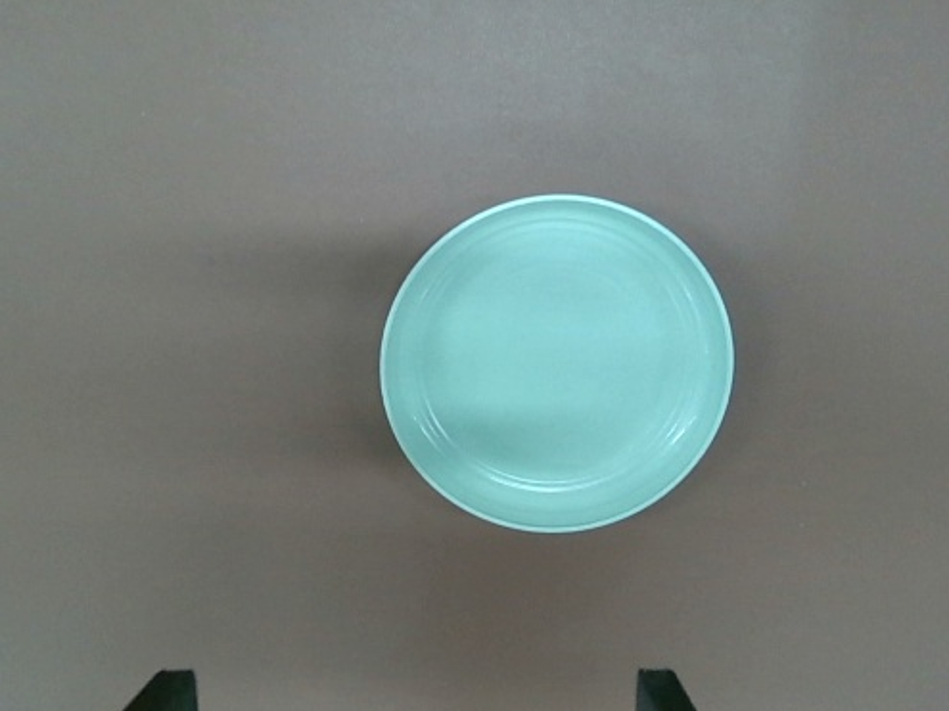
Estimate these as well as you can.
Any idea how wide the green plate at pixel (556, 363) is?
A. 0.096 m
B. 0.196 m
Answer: B
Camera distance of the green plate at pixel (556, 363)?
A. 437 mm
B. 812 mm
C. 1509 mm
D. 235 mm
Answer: A
